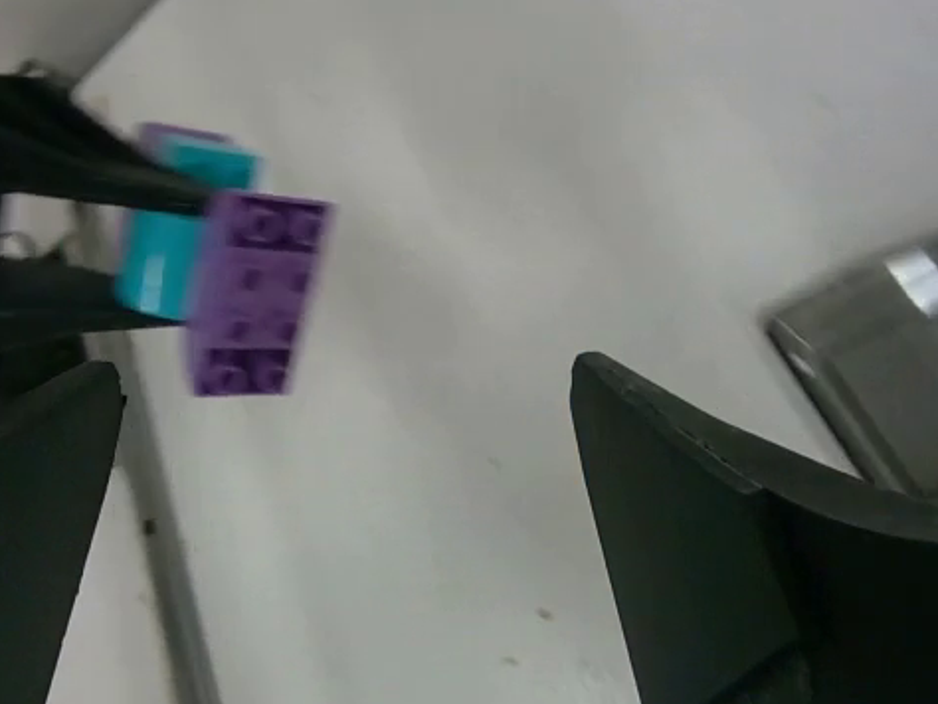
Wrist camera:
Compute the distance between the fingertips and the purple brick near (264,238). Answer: about 3.2 inches
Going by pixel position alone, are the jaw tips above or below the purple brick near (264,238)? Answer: below
